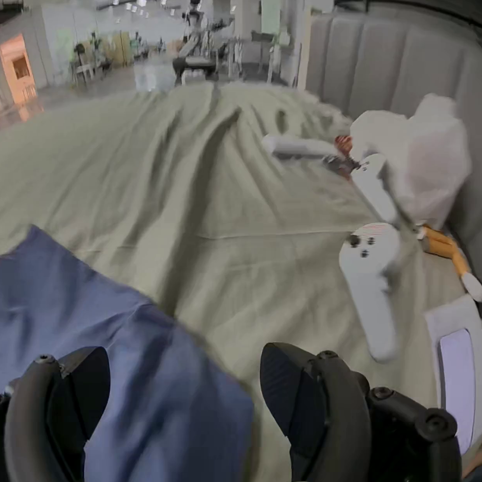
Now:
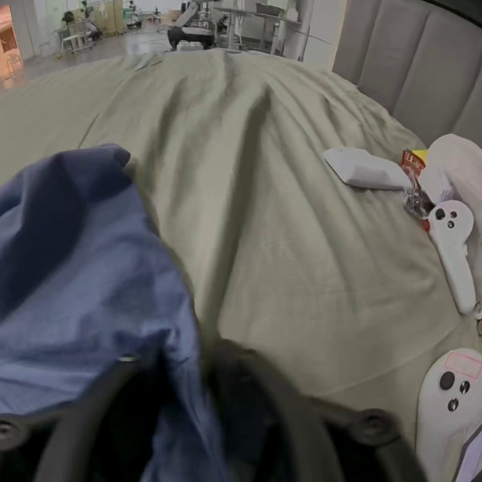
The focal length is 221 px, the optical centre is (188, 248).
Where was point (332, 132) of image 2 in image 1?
[276, 131]
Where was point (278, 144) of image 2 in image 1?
[235, 141]
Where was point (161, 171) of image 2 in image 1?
[165, 156]
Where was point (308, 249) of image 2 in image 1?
[240, 182]
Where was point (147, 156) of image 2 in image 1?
[158, 150]
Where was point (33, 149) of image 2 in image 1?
[85, 150]
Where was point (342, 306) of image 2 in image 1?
[259, 203]
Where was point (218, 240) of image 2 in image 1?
[191, 179]
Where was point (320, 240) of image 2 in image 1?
[248, 179]
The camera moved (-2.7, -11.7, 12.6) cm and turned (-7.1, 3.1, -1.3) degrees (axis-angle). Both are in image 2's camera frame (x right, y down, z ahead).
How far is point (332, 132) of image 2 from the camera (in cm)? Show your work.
Same point in image 1: (276, 131)
Lens distortion: too large to triangulate
Depth ≈ 21.2 cm
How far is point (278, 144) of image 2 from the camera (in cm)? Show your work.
Same point in image 1: (235, 141)
Lens distortion: too large to triangulate
Depth ≈ 19.3 cm
